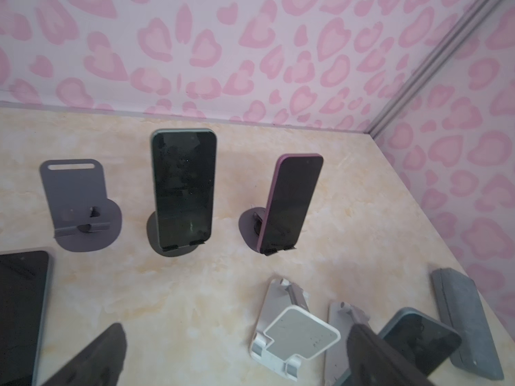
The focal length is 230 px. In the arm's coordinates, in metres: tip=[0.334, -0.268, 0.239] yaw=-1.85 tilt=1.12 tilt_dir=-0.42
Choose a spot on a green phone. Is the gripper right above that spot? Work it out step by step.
Green phone: at (183, 189)
Spot straight below the gripper: (177, 370)
Gap right in the image ≈ -0.028 m (measured in the arm's xy plane; from this camera angle, the point appears right of the landing spot)
Gap up in the image ≈ 0.159 m
Image right, in the arm's axes = (cos(yaw), sin(yaw)) = (cos(-1.85), sin(-1.85)) = (-0.276, -0.961)
Image up, in the arm's axes = (-sin(yaw), cos(yaw)) = (0.961, -0.276)
Move = gap right * image right + gap up * image up = -0.028 * (-0.276, -0.961) + 0.159 * (0.961, -0.276) = (0.161, -0.017) m
New position = tip + move = (0.334, -0.268) + (0.161, -0.017) = (0.495, -0.285) m
Length of the move = sqrt(0.161^2 + (-0.017)^2) = 0.162 m
Lined up (within 0.02 m)? 0.162 >= 0.02, so no
